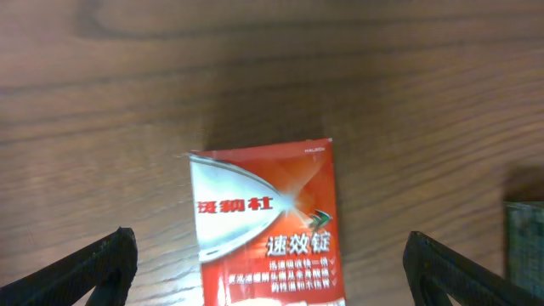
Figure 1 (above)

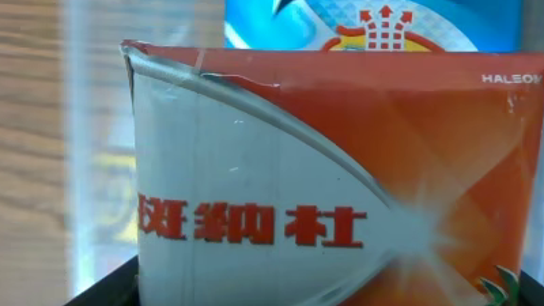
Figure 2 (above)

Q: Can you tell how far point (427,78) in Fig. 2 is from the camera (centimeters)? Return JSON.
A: {"result_cm": 6.1}
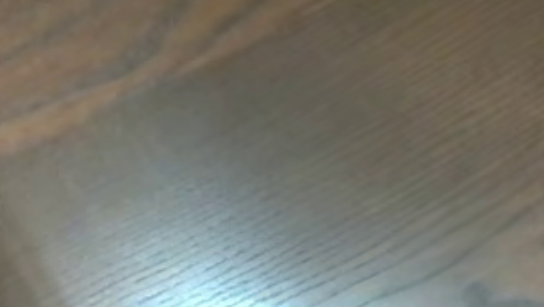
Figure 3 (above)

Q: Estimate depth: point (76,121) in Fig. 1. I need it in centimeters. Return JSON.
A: {"result_cm": 16.3}
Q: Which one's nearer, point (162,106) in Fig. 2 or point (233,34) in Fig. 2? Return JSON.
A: {"result": "point (162,106) in Fig. 2"}
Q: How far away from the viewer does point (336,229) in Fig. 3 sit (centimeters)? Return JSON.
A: {"result_cm": 32.9}
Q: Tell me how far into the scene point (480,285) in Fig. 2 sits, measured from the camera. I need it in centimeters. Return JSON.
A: {"result_cm": 6.4}
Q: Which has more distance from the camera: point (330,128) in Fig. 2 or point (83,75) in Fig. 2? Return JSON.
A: {"result": "point (83,75) in Fig. 2"}
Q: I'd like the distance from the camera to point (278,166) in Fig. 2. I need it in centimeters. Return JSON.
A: {"result_cm": 6.4}
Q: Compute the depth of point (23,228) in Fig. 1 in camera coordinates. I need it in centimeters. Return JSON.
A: {"result_cm": 16.5}
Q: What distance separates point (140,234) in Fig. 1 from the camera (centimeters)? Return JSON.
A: {"result_cm": 16.5}
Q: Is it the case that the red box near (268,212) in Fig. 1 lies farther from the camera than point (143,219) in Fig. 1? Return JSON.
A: {"result": false}
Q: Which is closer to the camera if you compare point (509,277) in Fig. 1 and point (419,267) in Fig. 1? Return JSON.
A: {"result": "point (419,267) in Fig. 1"}
